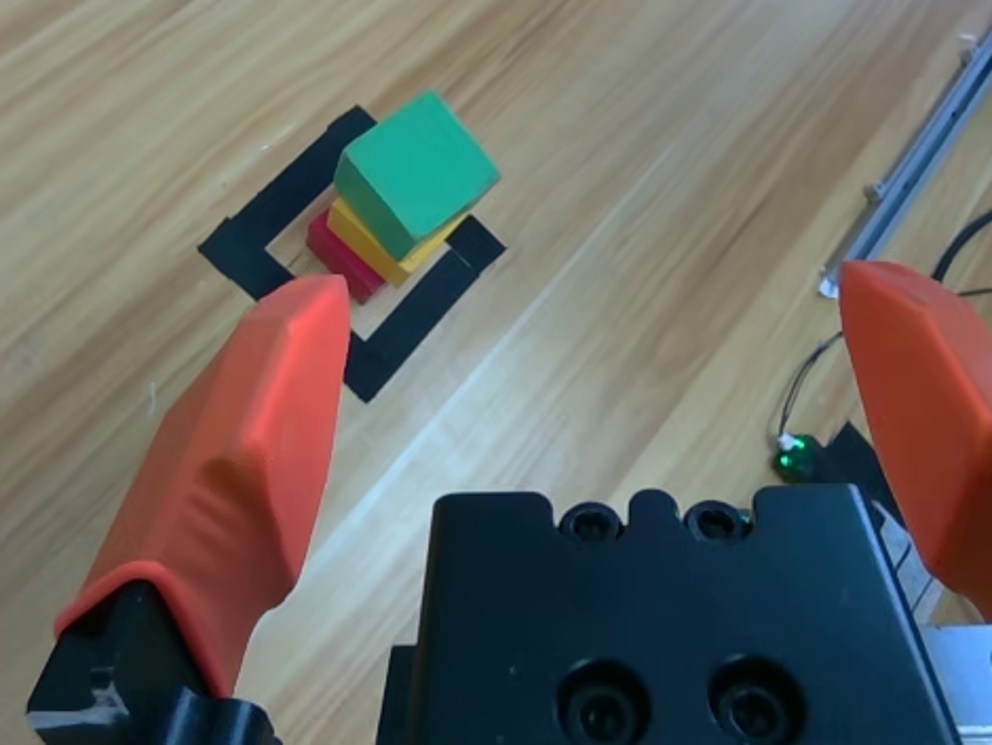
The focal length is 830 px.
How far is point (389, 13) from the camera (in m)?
0.422
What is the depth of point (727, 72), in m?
0.482
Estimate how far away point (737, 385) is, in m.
0.441
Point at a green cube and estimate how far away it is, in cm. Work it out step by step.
Position in the image: (416, 172)
Edges: (358, 214), (467, 132)
Apparent size = sqrt((467 - 358)**2 + (214 - 132)**2) = 136 px
Physical size ~ 5.1 cm
Distance = focal length * physical size / apparent size = 830 * 5.1 / 136 = 31.1 cm
